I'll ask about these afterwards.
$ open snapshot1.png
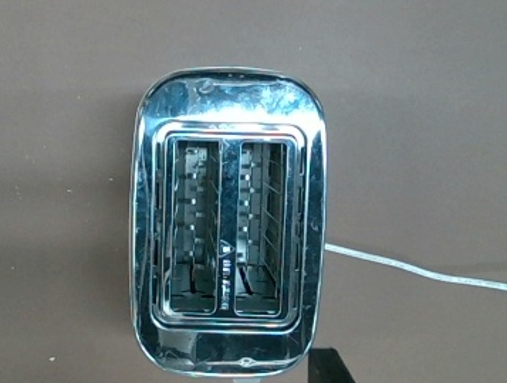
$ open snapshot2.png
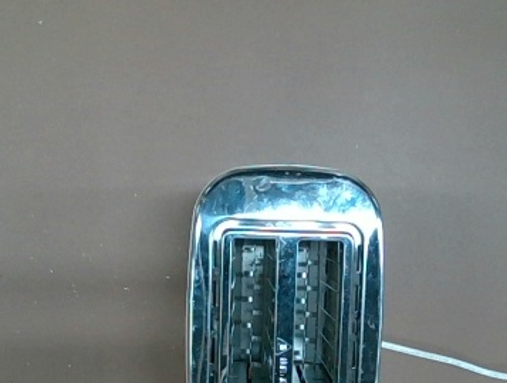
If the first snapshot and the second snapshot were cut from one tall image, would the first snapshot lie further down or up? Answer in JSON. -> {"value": "down"}
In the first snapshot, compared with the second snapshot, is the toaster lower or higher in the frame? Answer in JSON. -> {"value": "higher"}
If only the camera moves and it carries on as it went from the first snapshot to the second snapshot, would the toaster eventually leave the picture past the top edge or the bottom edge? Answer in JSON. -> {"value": "the bottom edge"}
